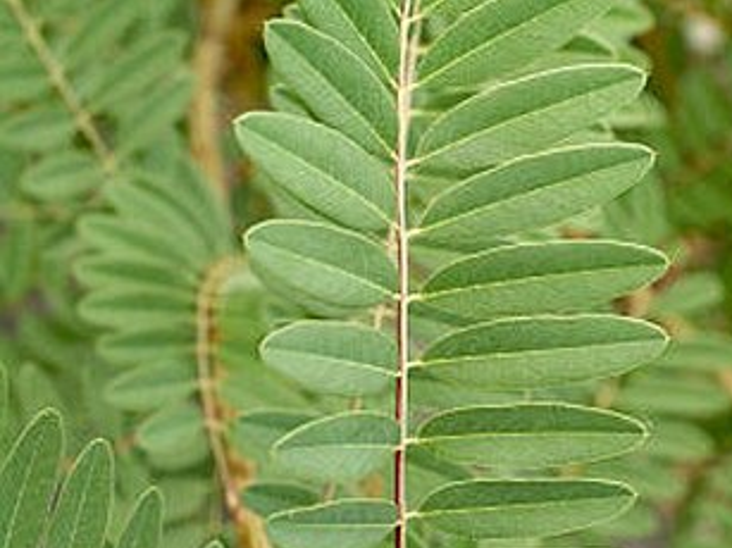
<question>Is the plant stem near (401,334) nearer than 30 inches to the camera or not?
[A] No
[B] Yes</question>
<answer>B</answer>
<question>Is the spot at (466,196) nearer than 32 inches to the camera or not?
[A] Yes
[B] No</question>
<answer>A</answer>
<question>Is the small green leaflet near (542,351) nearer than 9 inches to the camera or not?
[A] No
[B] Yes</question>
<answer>A</answer>
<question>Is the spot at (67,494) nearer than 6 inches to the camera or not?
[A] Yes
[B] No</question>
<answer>B</answer>
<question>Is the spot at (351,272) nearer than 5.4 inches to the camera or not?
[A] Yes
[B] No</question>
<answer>B</answer>
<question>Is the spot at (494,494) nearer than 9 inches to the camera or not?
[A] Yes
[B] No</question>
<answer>B</answer>
